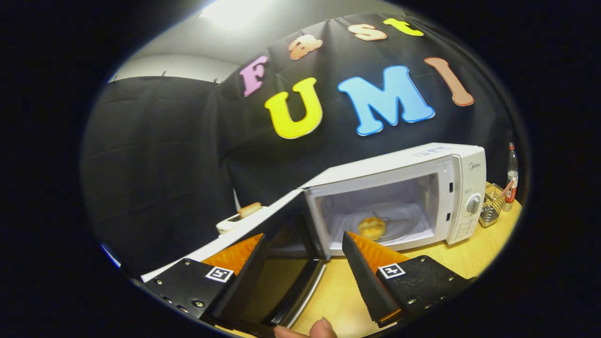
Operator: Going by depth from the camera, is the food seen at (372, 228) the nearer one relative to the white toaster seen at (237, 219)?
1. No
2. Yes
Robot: 2
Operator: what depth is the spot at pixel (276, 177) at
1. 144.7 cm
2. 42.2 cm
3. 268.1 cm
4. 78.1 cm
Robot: 4
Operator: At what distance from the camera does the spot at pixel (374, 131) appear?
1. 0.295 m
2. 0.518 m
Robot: 2
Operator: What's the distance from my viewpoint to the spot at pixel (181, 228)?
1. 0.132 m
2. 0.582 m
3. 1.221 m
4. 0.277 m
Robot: 2
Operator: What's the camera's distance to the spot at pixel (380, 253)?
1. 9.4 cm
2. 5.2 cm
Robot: 1
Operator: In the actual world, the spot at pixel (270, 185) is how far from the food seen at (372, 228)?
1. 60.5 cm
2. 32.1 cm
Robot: 1
